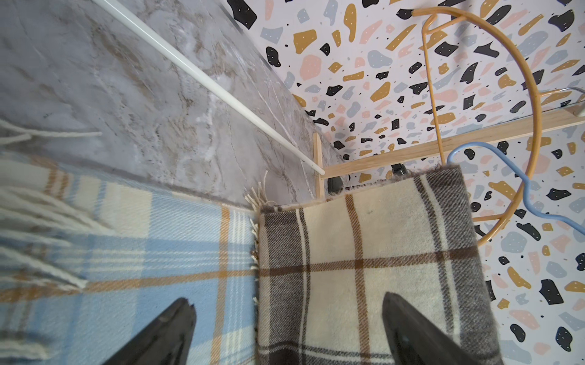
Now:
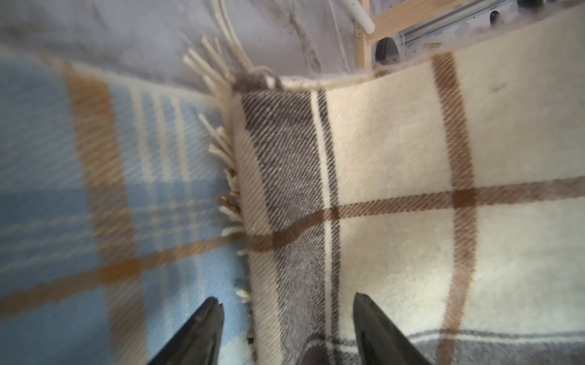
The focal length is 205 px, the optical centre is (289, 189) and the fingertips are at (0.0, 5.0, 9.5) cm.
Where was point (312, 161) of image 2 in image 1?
[297, 239]
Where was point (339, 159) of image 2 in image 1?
[310, 239]
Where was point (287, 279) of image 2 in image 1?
[276, 293]
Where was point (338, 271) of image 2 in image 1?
[308, 303]
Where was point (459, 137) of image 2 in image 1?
[357, 233]
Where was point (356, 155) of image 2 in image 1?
[317, 238]
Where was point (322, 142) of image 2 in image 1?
[302, 231]
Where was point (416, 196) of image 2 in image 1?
[342, 261]
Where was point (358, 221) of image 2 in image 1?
[318, 274]
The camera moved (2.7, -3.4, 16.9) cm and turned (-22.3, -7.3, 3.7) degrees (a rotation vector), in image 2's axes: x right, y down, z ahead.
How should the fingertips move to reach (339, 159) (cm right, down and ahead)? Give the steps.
Same point in image 1: (310, 239)
Lens distortion: small
Without the rotation = (310, 239) rotated by (22.3, 7.3, -3.7) degrees = (337, 156)
Disparity in y = 156 - 159 = -3 px, too small to triangulate
Estimated depth ~ 12.0 cm
Right of the camera = (x - centre x) * depth / focal length = (339 - 289) * 12.0 / 205 = 2.9 cm
Down from the camera = (y - centre y) * depth / focal length = (159 - 189) * 12.0 / 205 = -1.8 cm
Offset = (right, down, depth) - fingertips = (2.9, -1.8, 12.0) - (0.0, 5.0, 9.5) = (2.9, -6.8, 2.5) cm
Between the fingers? no
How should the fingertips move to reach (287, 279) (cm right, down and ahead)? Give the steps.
Same point in image 1: (276, 293)
Lens distortion: small, but non-square pixels can throw off triangulation
Estimated depth ~ 11.7 cm
Right of the camera ~ -0.1 cm
Down from the camera ~ 4.8 cm
Offset = (right, down, depth) - fingertips = (-0.1, 4.8, 11.7) - (0.0, 5.0, 9.5) = (-0.1, -0.2, 2.2) cm
Between the fingers? no
